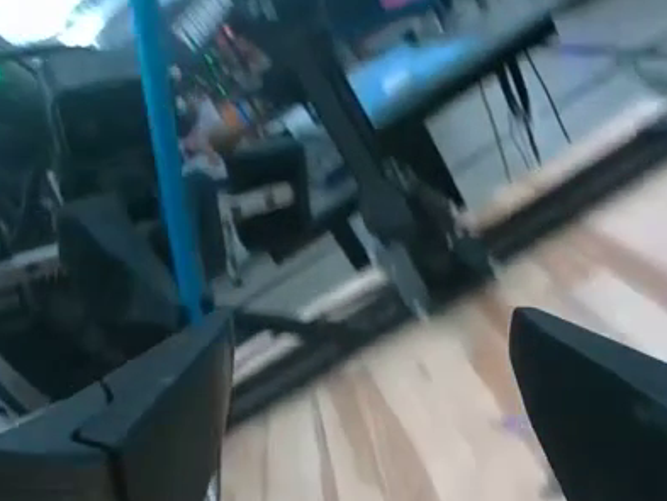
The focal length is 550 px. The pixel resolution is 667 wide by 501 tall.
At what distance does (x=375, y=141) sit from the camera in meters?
0.62

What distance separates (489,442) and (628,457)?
0.46 m

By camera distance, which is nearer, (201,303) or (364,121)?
(201,303)

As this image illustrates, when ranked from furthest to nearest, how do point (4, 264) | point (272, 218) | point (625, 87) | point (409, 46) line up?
point (625, 87), point (409, 46), point (272, 218), point (4, 264)

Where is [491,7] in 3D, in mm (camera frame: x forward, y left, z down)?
(1235, -356, -550)

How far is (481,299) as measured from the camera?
66.7 cm

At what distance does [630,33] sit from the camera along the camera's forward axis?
3451 mm

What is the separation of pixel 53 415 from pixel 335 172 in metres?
1.02

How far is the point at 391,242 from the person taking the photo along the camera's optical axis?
0.68m

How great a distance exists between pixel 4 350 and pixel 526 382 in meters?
0.24

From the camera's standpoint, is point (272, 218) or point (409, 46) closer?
point (272, 218)

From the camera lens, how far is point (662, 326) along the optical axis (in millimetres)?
499

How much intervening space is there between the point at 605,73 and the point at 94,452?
143.81 inches

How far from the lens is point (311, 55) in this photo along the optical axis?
22.17 inches

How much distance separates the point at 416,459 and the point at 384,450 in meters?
0.04

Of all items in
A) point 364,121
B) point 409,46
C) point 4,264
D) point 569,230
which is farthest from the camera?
point 409,46

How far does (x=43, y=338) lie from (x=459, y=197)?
0.92 m

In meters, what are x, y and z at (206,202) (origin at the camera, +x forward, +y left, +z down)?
(0.255, 0.059, -0.022)

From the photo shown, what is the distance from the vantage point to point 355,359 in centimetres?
70.4

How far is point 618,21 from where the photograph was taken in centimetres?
371.8

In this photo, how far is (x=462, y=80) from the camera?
39.29 inches

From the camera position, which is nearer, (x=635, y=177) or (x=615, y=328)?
(x=615, y=328)

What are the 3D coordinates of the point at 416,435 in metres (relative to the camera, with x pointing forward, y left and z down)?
(0.549, -0.081, 0.182)
